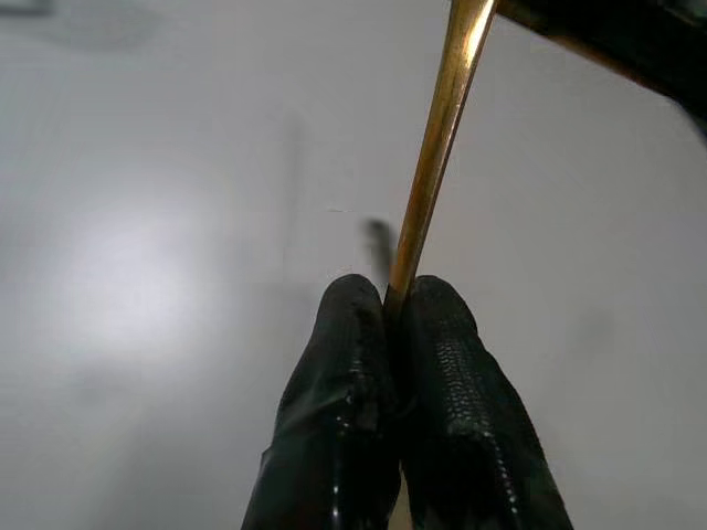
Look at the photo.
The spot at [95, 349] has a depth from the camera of 17 centimetres.
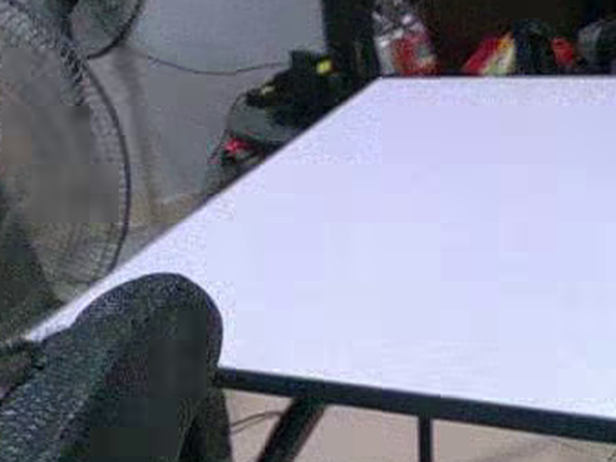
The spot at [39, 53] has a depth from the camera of 80 centimetres.
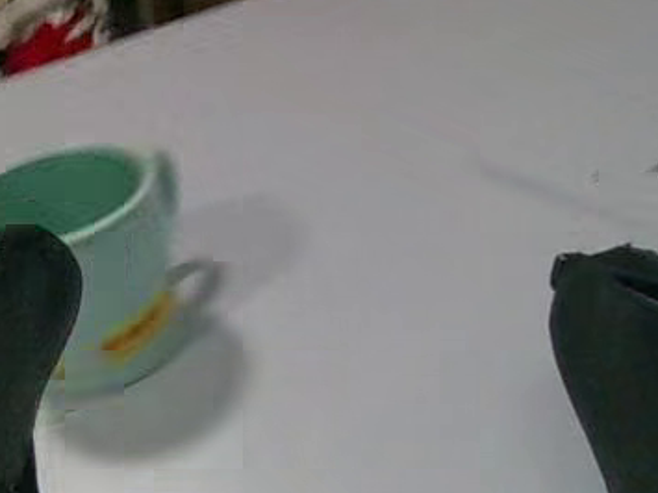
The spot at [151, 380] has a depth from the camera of 32 centimetres.
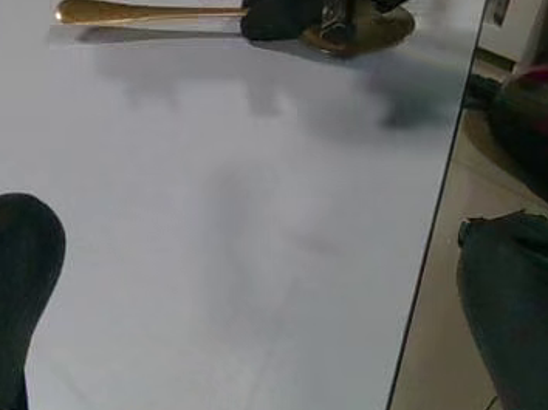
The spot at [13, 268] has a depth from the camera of 8 centimetres.
